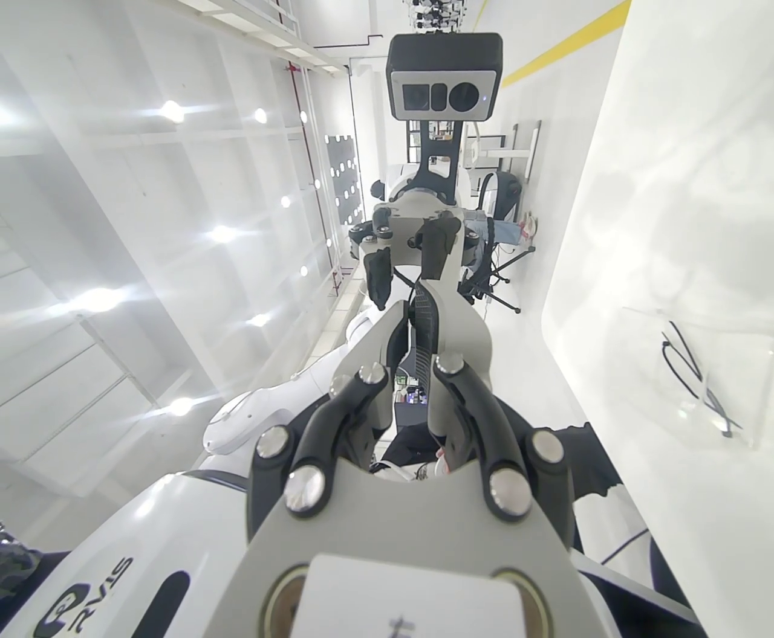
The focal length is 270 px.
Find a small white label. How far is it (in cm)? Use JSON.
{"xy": [351, 597], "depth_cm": 4.5}
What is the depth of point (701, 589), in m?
0.214
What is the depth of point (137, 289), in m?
3.319
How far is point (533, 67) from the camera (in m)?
2.478
